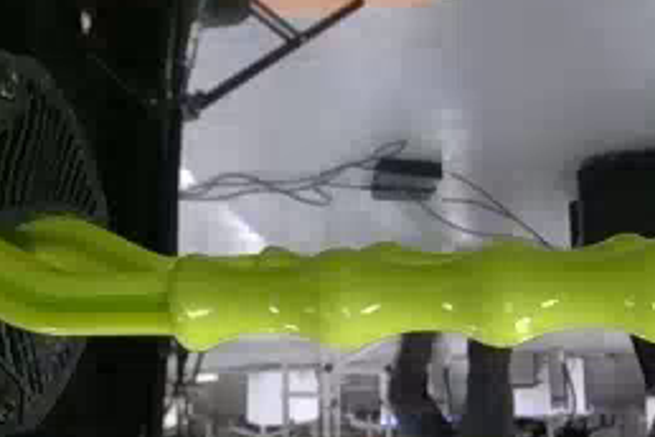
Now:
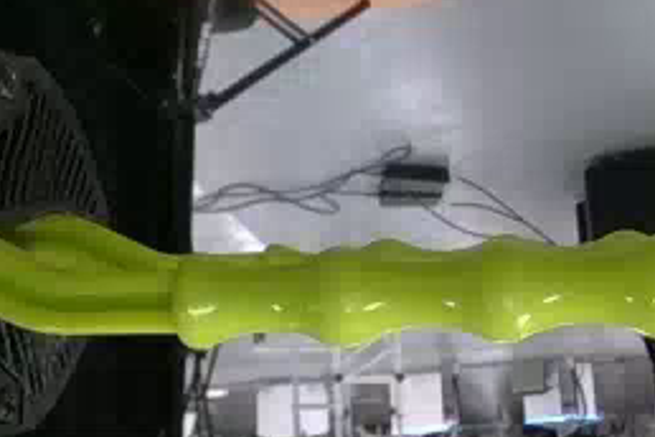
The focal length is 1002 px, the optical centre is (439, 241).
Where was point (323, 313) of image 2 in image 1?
moved
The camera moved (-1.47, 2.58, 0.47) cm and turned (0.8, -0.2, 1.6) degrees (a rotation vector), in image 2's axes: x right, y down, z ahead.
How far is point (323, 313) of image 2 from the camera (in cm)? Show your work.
Match in image 1: it moved, so can't triangulate
Depth by eye ≈ 15.6 cm
